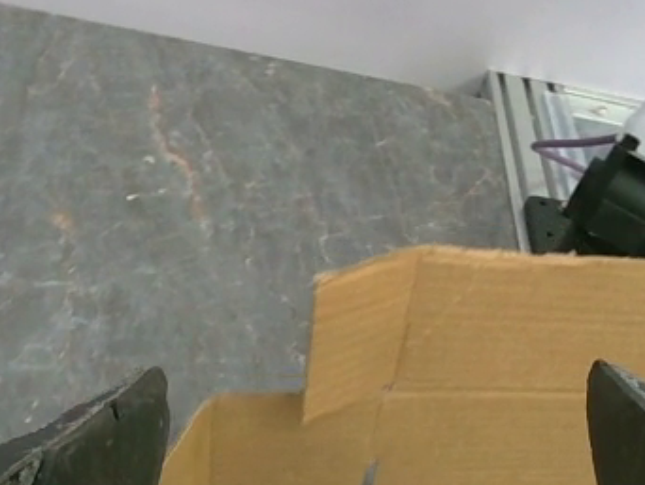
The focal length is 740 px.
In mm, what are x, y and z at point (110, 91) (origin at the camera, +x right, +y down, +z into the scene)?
(-186, -133, 681)

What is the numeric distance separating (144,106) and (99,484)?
1.955ft

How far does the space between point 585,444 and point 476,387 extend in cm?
5.0

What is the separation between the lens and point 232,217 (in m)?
0.60

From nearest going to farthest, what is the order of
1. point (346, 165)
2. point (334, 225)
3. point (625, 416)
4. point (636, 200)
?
point (625, 416)
point (636, 200)
point (334, 225)
point (346, 165)

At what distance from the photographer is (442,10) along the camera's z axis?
766mm

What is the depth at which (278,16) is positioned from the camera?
2.535 feet

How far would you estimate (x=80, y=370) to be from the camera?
482 millimetres

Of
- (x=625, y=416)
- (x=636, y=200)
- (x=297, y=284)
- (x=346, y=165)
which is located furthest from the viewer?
(x=346, y=165)

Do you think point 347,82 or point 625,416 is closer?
point 625,416

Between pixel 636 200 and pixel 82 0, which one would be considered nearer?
pixel 636 200

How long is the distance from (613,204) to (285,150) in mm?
294

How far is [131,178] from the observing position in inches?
24.00

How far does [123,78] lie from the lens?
69.8 cm

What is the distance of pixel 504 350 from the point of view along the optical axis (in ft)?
0.73

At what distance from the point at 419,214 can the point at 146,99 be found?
264 mm

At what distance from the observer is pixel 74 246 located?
55.2 cm

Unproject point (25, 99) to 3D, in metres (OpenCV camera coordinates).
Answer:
(-0.249, -0.120, 0.652)

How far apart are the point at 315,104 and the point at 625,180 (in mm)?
325

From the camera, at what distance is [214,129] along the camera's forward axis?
67.0cm

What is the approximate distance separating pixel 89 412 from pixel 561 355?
0.510 feet

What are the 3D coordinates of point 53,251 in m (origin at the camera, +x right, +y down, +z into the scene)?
(-0.190, 0.008, 0.544)

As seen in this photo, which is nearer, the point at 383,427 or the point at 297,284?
the point at 383,427
